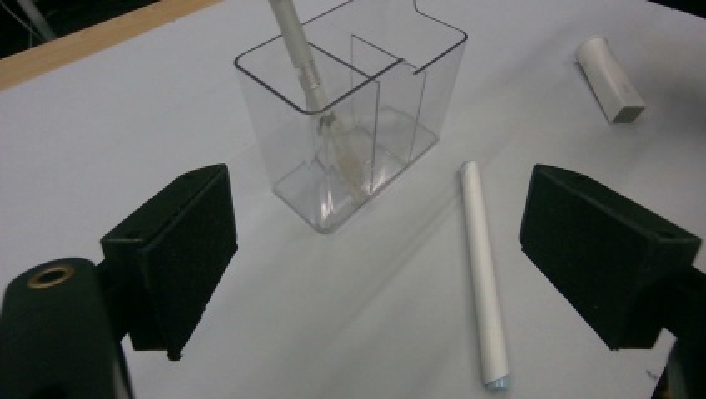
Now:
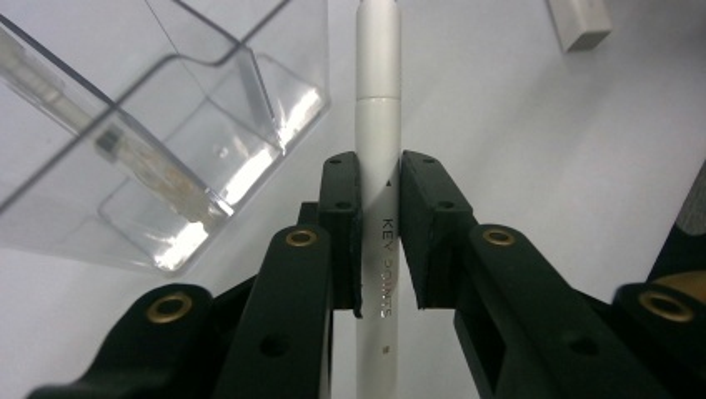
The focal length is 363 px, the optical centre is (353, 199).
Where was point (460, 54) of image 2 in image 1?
[531, 118]
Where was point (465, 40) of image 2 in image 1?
[534, 111]
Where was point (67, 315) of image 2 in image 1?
[249, 250]
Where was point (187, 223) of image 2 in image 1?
[354, 185]
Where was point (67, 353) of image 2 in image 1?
[247, 274]
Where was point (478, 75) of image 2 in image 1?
[546, 132]
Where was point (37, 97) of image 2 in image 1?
[309, 86]
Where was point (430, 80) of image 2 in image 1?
[510, 132]
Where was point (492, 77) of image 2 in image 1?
[556, 133]
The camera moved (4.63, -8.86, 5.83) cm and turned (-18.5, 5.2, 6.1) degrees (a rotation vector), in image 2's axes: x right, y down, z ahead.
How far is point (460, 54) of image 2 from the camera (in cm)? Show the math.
Match in image 1: (531, 118)
Lens distortion: small
Corrected for the turn = (531, 118) rotated by (18.5, -5.2, -6.1) degrees = (497, -33)
Parallax in y = -33 - 54 = -87 px
Pixels from centre = -33 - 199 = -232 px
Depth = (focal length × move down - pixels from centre × move ahead) / parallax = (363 × (-8.86) - (-232) × 5.83) / (-87) = (-3216.18 - (-1352.56)) / (-87) = -1863.62 / (-87) = 21.4 cm
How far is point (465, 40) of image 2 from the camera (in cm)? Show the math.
Match in image 1: (534, 111)
Lens distortion: small
Corrected for the turn = (534, 111) rotated by (18.5, -5.2, -6.1) degrees = (500, -42)
Parallax in y = -42 - 40 = -82 px
Pixels from centre = -42 - 199 = -241 px
Depth = (focal length × move down - pixels from centre × move ahead) / parallax = (363 × (-8.86) - (-241) × 5.83) / (-82) = (-3216.18 - (-1405.03)) / (-82) = -1811.15 / (-82) = 22.1 cm
